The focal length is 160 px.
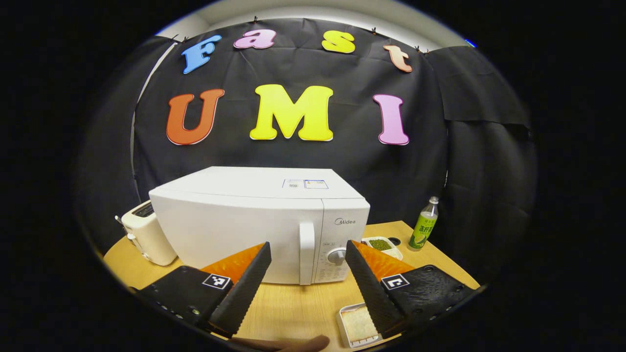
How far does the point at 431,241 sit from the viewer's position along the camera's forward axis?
0.681 meters

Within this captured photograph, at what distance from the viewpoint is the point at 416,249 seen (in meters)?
0.366

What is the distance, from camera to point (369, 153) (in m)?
0.639

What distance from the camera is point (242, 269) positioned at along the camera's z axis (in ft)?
0.288

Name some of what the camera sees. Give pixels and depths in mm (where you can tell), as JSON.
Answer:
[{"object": "sandwich tray", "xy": [359, 326]}, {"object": "green bottle", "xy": [423, 230], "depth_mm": 349}, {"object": "toaster", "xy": [144, 234]}, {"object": "divided dish", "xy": [383, 246], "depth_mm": 413}, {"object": "white microwave", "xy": [254, 220], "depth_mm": 205}]

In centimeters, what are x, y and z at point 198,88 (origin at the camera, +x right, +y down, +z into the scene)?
(-52.2, -47.5, 45.8)

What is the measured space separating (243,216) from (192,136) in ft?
1.882

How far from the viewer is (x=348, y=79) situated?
571 mm

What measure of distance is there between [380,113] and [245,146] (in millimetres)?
607

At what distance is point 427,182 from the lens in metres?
0.692

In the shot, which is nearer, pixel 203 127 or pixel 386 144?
pixel 203 127

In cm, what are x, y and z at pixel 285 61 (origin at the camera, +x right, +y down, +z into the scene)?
(-12.3, -61.4, 51.8)

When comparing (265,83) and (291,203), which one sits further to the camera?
(265,83)

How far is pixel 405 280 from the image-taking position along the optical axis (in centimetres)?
6.0

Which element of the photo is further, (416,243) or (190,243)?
(416,243)

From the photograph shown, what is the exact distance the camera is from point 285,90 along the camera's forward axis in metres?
0.559

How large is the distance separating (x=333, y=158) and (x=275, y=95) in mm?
394

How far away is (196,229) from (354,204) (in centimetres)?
26.5
